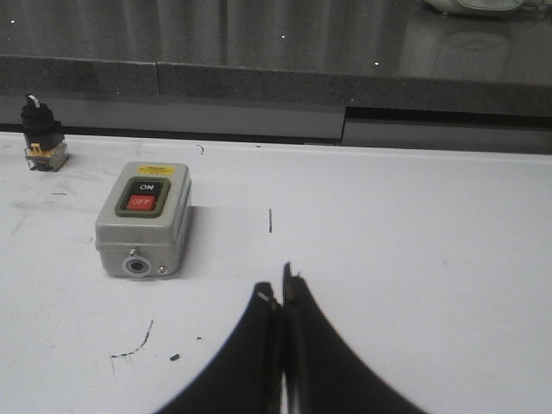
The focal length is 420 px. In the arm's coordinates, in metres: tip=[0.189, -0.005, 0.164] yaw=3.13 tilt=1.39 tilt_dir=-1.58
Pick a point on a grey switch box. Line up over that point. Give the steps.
Grey switch box: at (145, 219)
Where the gripper would land: below the picture
Gap right in the picture: about -0.096 m
Gap up in the picture: about 0.171 m
Picture right, in the arm's axes = (cos(yaw), sin(yaw)) = (cos(3.13), sin(3.13)) = (-1.000, 0.012)
Picture up, in the arm's axes = (-sin(yaw), cos(yaw)) = (-0.012, -1.000)
Move = gap right * picture right + gap up * picture up = -0.096 * (-1.000, 0.012) + 0.171 * (-0.012, -1.000) = (0.094, -0.172) m
Target = tip + move = (0.189, -0.005) + (0.094, -0.172) = (0.283, -0.177) m
Length of the move = sqrt(0.094^2 + (-0.172)^2) = 0.196 m
Lined up before moving (within 0.02 m)? 0.196 >= 0.02, so no
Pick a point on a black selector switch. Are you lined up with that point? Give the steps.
Black selector switch: at (41, 136)
Where the gripper would land: below the picture
Gap right in the picture: about -0.238 m
Gap up in the picture: about 0.315 m
Picture right, in the arm's axes = (cos(yaw), sin(yaw)) = (cos(3.13), sin(3.13)) = (-1.000, 0.012)
Picture up, in the arm's axes = (-sin(yaw), cos(yaw)) = (-0.012, -1.000)
Move = gap right * picture right + gap up * picture up = -0.238 * (-1.000, 0.012) + 0.315 * (-0.012, -1.000) = (0.234, -0.318) m
Target = tip + move = (0.189, -0.005) + (0.234, -0.318) = (0.423, -0.323) m
Length of the move = sqrt(0.234^2 + (-0.318)^2) = 0.395 m
Lined up (within 0.02 m)? 0.395 >= 0.02, so no
